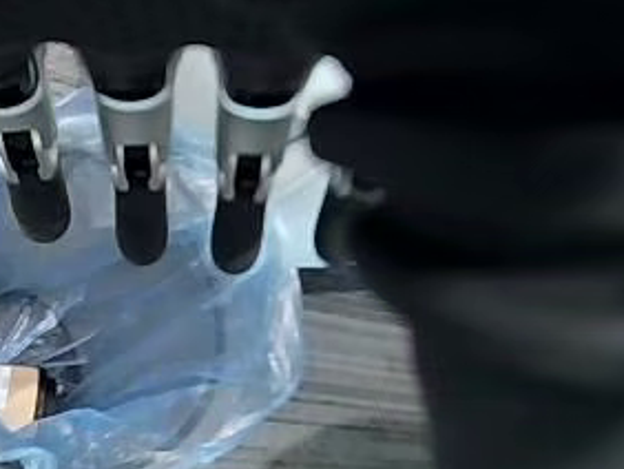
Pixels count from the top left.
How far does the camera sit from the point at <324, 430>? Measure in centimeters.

80.0 centimeters, roughly.

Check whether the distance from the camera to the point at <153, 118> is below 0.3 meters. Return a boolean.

True

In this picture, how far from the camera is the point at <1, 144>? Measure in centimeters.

15.1 centimeters or so.

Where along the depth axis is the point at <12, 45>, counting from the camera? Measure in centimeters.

About 8.6 centimeters from the camera.

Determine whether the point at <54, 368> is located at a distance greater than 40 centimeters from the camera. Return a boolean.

True

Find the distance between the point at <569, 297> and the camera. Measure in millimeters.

I'd estimate 54 millimeters.

